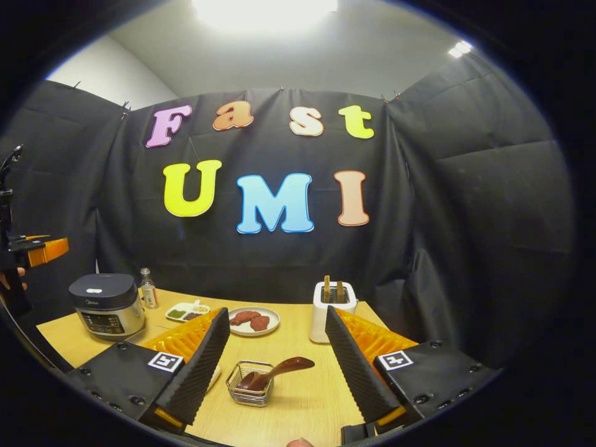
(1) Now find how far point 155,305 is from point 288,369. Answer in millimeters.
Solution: 716
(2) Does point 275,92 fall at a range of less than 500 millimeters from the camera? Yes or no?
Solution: No
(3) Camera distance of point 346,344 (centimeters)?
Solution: 9.0
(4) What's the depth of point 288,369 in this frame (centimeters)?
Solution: 20.7
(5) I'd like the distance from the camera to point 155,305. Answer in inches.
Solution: 23.6
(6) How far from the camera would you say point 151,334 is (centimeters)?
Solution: 41.0
